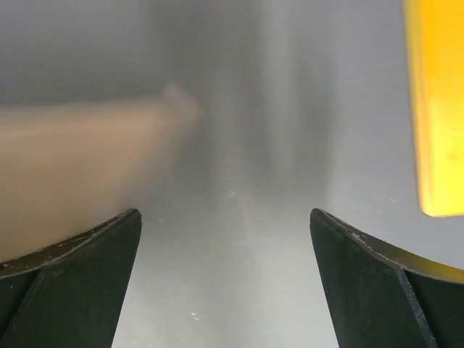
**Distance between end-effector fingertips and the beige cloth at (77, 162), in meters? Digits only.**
0.119

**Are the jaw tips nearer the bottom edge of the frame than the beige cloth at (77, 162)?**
yes

